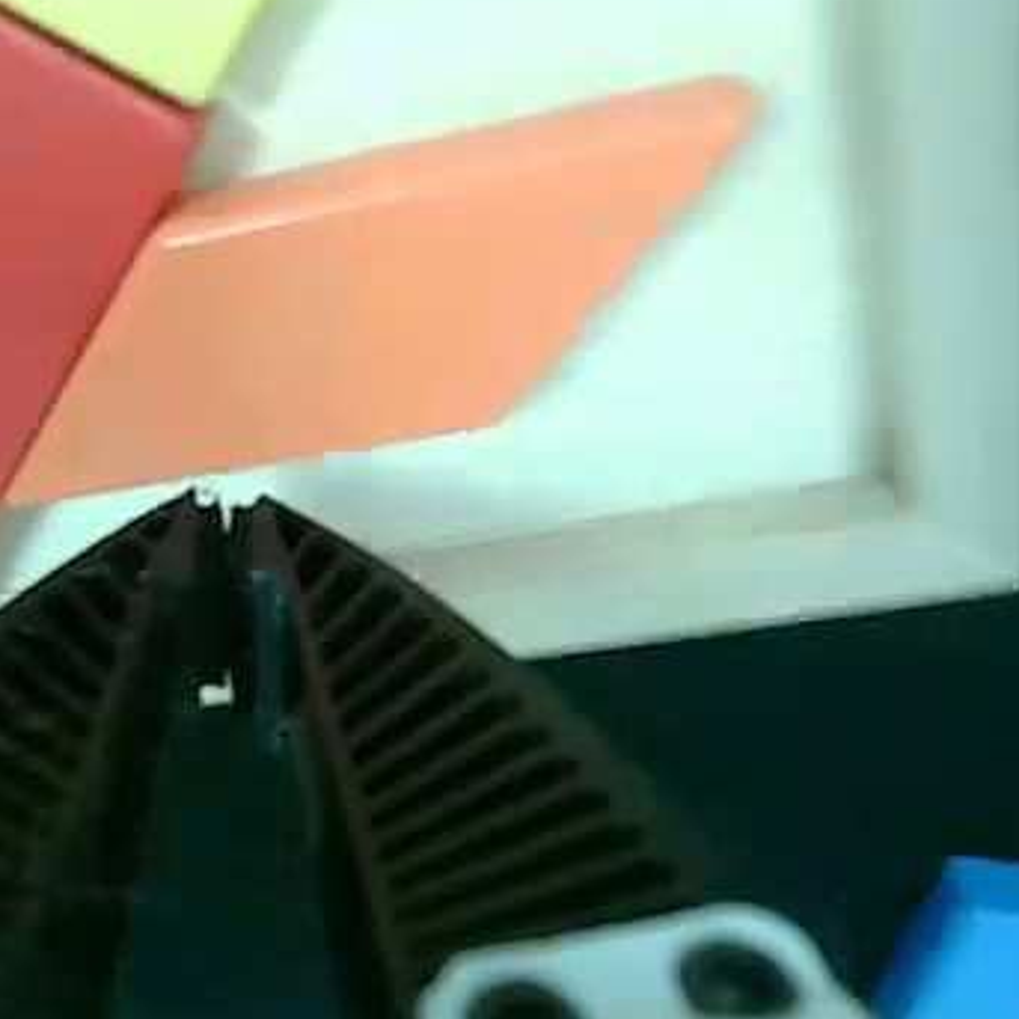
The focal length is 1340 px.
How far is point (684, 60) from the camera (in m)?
0.11
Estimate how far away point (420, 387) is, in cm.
13.0
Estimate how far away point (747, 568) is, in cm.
13.5
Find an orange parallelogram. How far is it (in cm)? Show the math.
Location: (384, 292)
Endpoints: (351, 158), (414, 437)
Apparent size = √((414 - 351)² + (437 - 158)²) = 286 px
True size ≈ 2.9 cm
Depth = focal length × true size / apparent size = 1340 × 2.9 / 286 = 13.6 cm
